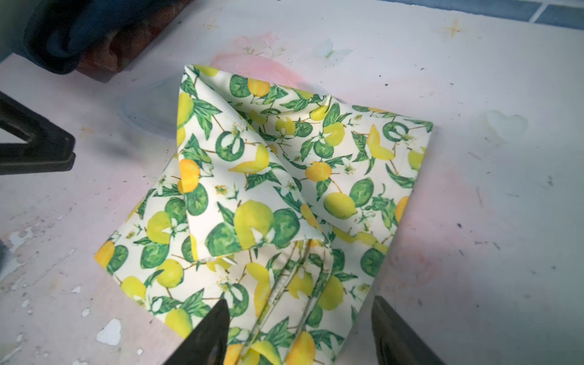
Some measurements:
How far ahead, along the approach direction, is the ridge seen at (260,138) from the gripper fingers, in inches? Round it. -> 3 inches.
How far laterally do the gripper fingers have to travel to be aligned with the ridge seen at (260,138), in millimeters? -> Left 23 millimeters.
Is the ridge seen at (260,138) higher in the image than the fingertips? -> Yes.
